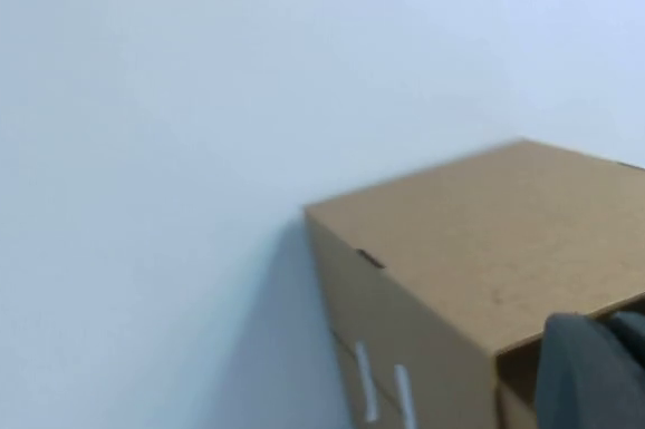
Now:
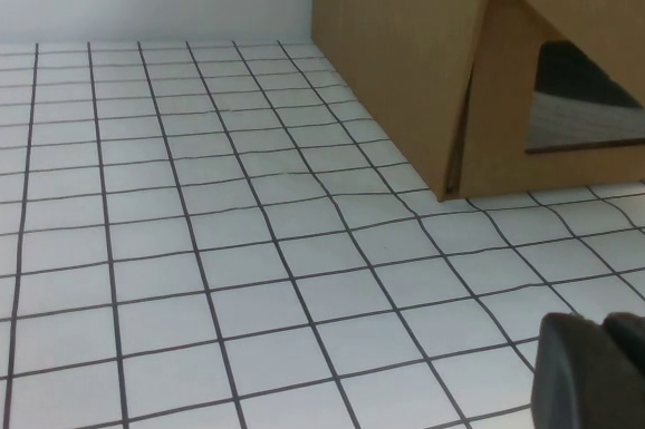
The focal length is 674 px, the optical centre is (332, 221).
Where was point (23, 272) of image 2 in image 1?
out of view
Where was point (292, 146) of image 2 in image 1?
out of view
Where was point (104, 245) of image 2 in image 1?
out of view
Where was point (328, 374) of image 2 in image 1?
out of view
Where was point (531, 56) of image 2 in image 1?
out of view
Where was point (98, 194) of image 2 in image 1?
out of view
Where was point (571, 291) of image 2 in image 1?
out of view
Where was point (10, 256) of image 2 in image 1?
out of view
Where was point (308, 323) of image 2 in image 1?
out of view
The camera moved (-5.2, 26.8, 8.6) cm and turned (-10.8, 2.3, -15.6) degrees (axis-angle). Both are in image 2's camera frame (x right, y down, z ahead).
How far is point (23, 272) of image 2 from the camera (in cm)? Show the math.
Match in image 1: out of view, so can't triangulate
Estimated depth ≈ 36.6 cm
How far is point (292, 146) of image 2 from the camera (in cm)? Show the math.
Match in image 1: out of view, so can't triangulate
Estimated depth ≈ 51.5 cm
